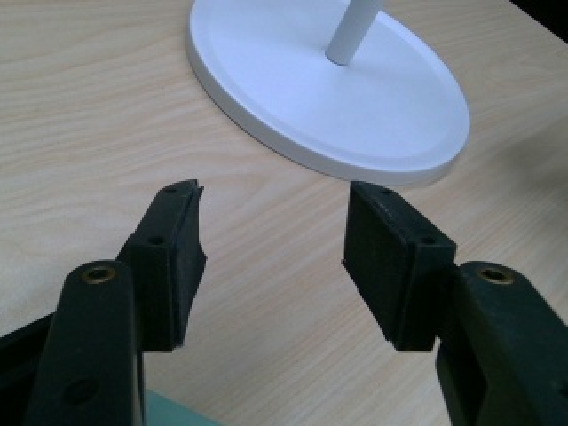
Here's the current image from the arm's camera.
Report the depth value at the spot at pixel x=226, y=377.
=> 5.6 inches
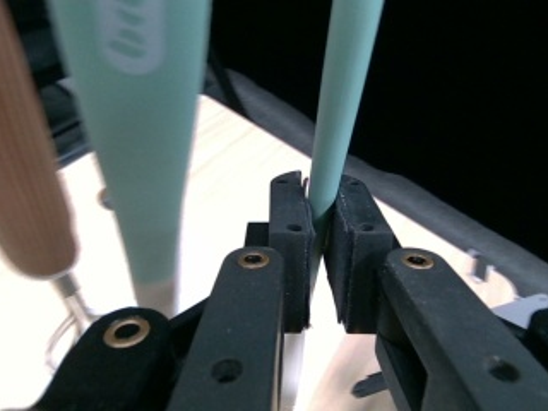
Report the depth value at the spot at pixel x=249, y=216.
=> 20.1 inches
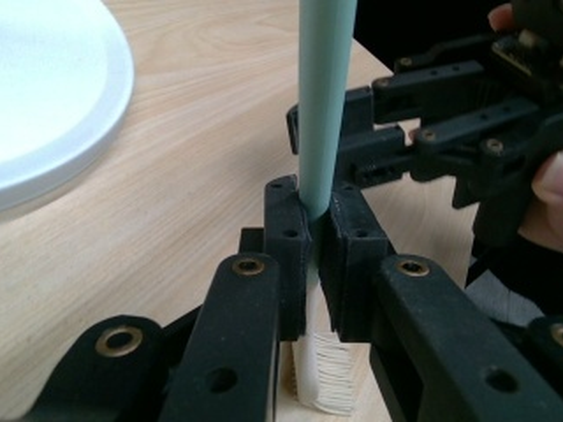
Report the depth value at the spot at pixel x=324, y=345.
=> 6.8 inches
